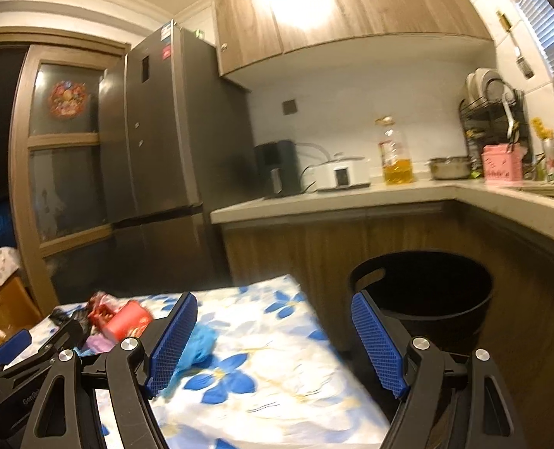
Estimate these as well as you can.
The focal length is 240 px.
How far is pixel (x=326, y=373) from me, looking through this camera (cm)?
~24.7 centimetres
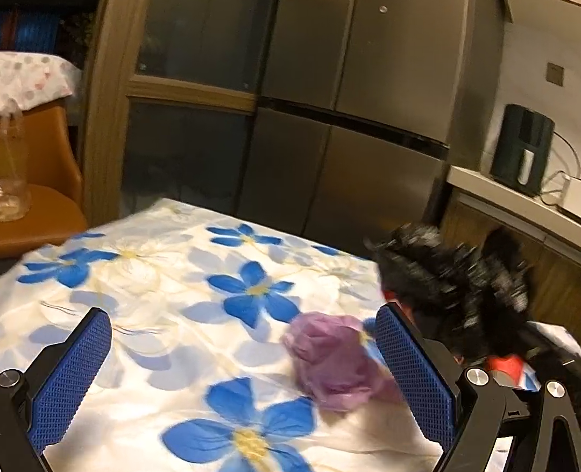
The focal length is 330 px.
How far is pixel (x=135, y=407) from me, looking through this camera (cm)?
~15.7 centimetres
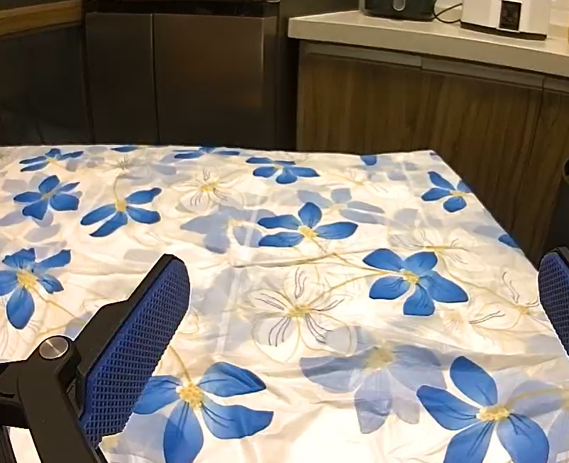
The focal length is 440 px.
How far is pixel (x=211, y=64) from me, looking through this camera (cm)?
~101.9 centimetres
